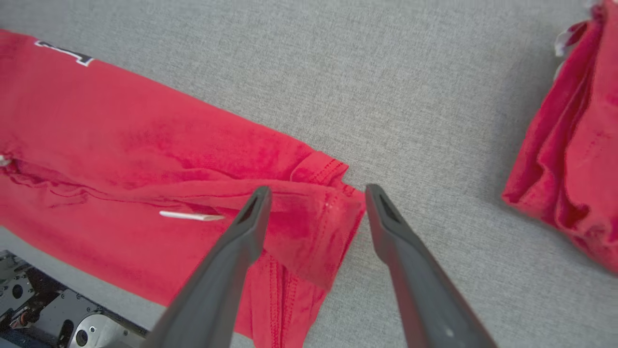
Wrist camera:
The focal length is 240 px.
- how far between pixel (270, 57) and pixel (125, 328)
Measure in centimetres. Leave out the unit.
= 23.5
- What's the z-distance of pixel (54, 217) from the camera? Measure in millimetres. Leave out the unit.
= 173
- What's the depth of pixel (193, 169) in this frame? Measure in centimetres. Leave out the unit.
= 15.9
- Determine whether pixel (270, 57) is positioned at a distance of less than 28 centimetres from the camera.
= yep
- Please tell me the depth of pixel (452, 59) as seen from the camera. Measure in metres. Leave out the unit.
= 0.166
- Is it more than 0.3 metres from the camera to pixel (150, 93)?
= nope
